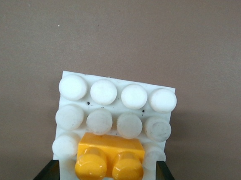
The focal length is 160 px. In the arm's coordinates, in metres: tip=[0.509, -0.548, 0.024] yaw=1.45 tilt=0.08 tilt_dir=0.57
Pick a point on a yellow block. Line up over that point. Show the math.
Yellow block: pixel (109, 161)
Spot straight below the gripper: (108, 164)
Error right in the image ~ 0.001 m
Error up in the image ~ 0.009 m
Image right, in the arm's axes = (cos(yaw), sin(yaw)) = (cos(1.45), sin(1.45)) = (0.121, 0.993)
Image up, in the arm's axes = (-sin(yaw), cos(yaw)) = (-0.993, 0.121)
Move = error right * image right + error up * image up = 0.001 * (0.121, 0.993) + 0.009 * (-0.993, 0.121) = (-0.009, 0.002) m
Target = tip + move = (0.509, -0.548) + (-0.009, 0.002) = (0.500, -0.546) m
Distance to move = sqrt((-0.009)**2 + 0.002**2) = 0.009 m
Lined up before moving (within 0.02 m)? 0.009 < 0.02, so yes
